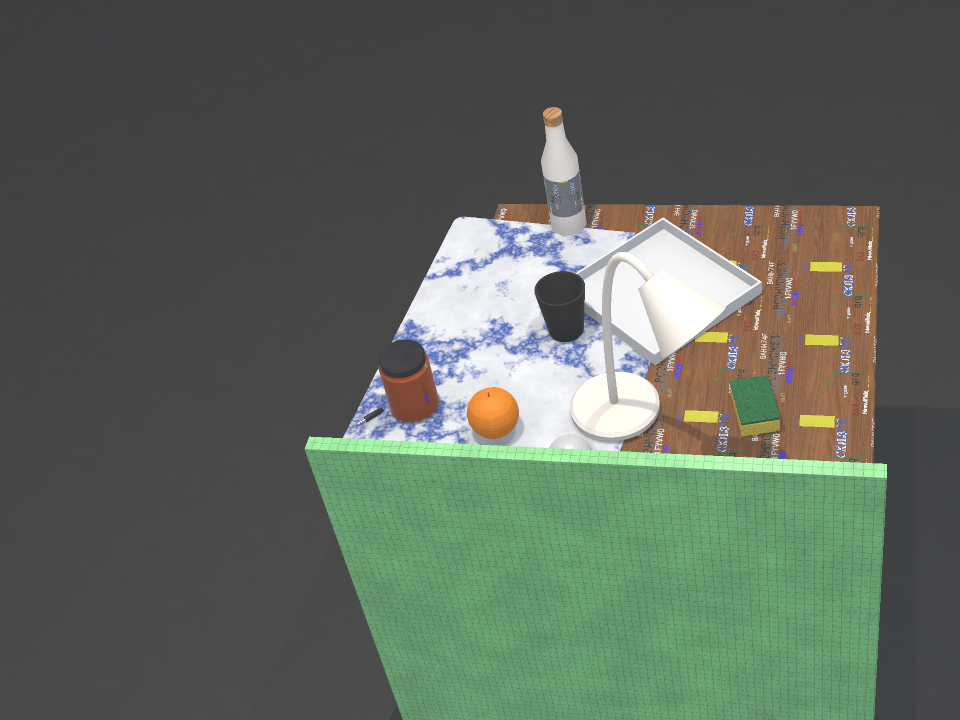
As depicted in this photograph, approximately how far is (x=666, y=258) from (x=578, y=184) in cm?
19.0

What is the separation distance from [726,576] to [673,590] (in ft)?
0.245

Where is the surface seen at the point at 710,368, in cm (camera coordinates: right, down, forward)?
(34.7, 1.3, 222.4)

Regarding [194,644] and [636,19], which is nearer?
[194,644]

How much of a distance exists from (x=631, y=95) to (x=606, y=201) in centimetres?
43.1

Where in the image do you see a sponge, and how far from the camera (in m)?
(755, 405), 2.117 m

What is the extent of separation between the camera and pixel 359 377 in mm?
3267

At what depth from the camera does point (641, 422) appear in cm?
214.3

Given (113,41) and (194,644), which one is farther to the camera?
(113,41)

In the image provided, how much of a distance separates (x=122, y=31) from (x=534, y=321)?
2618 millimetres

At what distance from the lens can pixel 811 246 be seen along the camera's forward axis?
2379 millimetres

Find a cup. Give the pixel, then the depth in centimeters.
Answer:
(562, 304), 224.1 centimeters

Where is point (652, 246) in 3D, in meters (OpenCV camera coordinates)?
(0.284, -0.187, 2.433)

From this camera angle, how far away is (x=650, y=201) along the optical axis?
3.536m

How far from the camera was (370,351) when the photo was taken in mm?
3320

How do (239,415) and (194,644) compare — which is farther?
(239,415)

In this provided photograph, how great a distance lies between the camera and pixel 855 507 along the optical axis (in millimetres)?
1628

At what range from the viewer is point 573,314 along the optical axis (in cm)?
226.4

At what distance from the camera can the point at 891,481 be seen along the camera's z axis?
2833 mm
